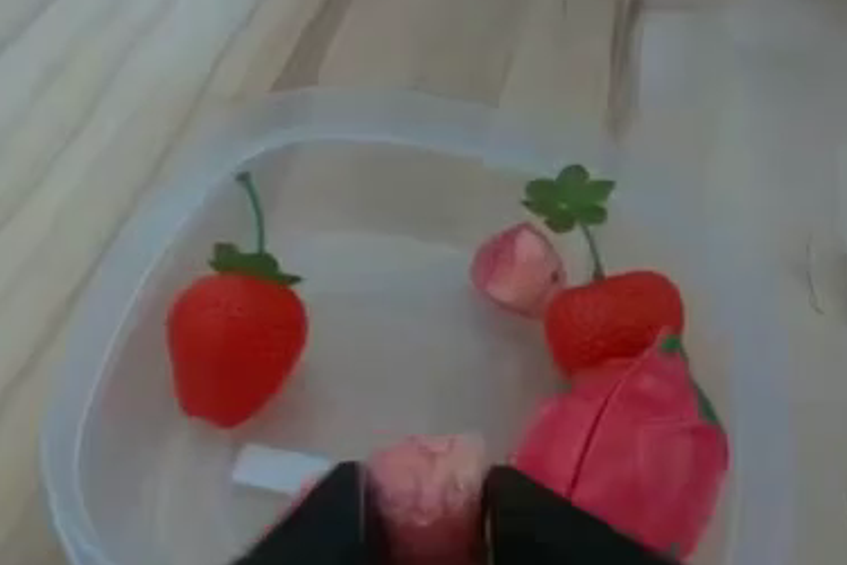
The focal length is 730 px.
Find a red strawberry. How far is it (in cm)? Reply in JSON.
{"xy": [608, 315], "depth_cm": 20.1}
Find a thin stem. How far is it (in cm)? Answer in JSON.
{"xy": [247, 181], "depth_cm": 21.8}
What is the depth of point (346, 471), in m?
0.10
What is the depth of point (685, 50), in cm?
32.9
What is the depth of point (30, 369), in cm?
22.4
